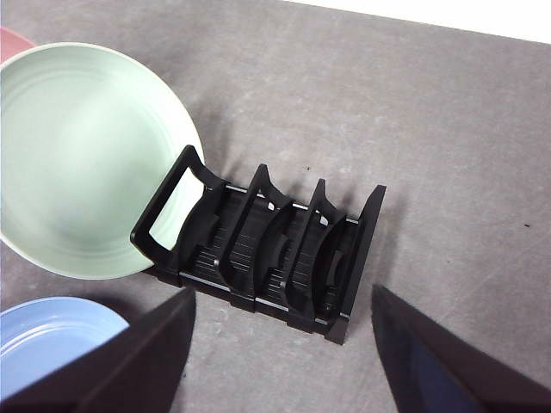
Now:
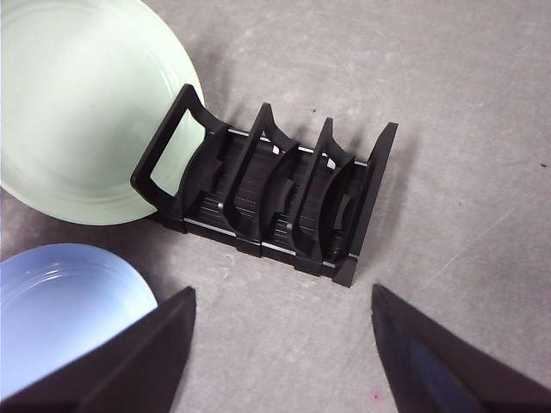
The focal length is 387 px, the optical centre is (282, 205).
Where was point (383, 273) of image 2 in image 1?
hidden
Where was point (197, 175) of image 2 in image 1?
[194, 229]
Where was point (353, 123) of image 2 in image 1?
[345, 181]
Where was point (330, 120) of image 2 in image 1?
[323, 180]
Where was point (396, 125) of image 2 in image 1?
[384, 186]
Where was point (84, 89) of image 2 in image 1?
[91, 148]
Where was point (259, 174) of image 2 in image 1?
[254, 229]
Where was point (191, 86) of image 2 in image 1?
[192, 147]
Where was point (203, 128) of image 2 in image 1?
[202, 184]
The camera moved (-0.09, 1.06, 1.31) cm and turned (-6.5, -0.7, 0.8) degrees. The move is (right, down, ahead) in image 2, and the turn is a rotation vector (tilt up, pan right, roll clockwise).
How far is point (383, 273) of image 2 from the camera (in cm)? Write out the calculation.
In image 1: hidden, so can't triangulate
Depth ≈ 33.6 cm
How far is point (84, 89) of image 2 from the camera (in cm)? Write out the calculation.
In image 1: (91, 148)
Lens distortion: small
Corrected for the turn = (91, 148) rotated by (6.5, 0.7, -0.8) degrees = (91, 105)
Parallax in y = 105 - 89 = 16 px
Pixels from centre = 105 - 205 = -100 px
Depth = (focal length · move down - pixels from centre · move ahead) / parallax = (387 · 1.06 - (-100) · 1.31) / 16 = (410.22 - (-131)) / 16 = 541.22 / 16 = 33.8 cm
